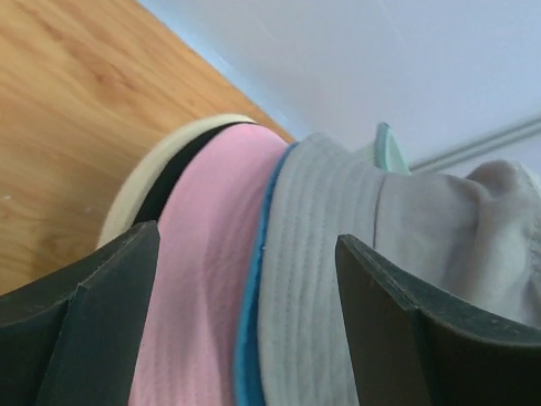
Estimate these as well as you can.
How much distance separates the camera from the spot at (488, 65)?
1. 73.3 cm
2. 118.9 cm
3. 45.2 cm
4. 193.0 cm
1

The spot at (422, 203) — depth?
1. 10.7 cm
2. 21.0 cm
2

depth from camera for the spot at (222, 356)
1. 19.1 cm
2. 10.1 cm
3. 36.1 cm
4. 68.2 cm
1

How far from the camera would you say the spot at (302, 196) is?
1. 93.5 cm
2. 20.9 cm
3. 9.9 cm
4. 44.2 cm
2

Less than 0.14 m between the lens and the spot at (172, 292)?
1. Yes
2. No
2

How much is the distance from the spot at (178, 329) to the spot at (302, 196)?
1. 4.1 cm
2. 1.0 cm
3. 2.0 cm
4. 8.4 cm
4

